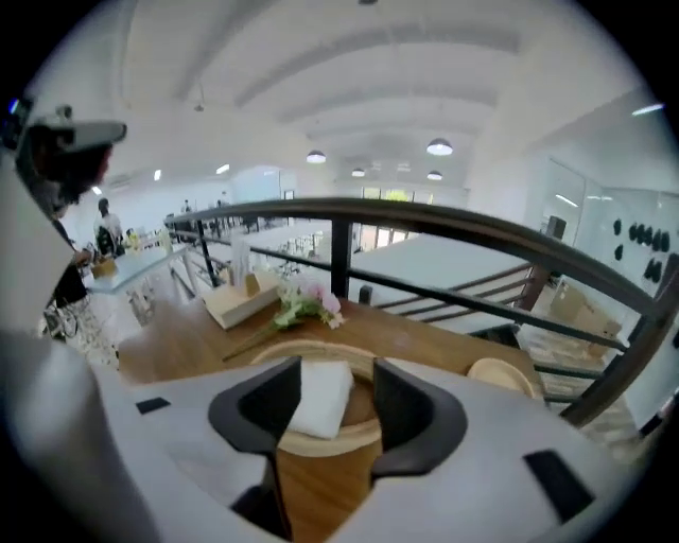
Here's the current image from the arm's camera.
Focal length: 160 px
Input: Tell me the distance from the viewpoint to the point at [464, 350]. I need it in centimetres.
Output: ~30.2 cm.
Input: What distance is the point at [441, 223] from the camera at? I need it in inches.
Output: ~12.5 in.
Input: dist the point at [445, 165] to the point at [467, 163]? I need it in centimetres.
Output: ~72.8 cm.
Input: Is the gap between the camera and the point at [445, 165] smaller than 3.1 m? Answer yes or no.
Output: No.
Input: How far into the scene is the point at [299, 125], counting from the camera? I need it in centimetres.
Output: ~359.3 cm.
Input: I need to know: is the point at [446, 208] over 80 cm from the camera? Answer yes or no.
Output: No.
